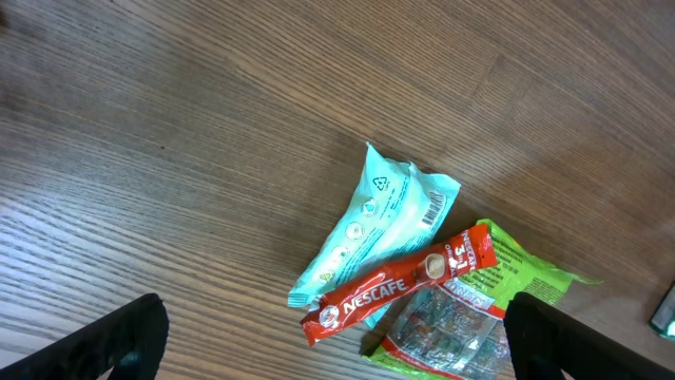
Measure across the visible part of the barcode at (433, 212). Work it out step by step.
Actual span ≈ 2.5 cm
Opposite edges: (429, 227), (438, 194)
Span in the image = sqrt((438 - 429)^2 + (227 - 194)^2) = 34 px
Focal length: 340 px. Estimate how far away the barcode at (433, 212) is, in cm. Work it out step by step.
Distance = focal length * actual span / span in the image = 340 * 2.5 / 34 = 25.0 cm
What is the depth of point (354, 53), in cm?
22.4
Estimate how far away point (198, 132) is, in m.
0.216
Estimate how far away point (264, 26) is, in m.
0.207
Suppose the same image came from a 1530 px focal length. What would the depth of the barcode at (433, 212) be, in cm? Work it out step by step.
Distance = focal length * actual span / span in the image = 1530 * 2.5 / 34 = 112.5 cm
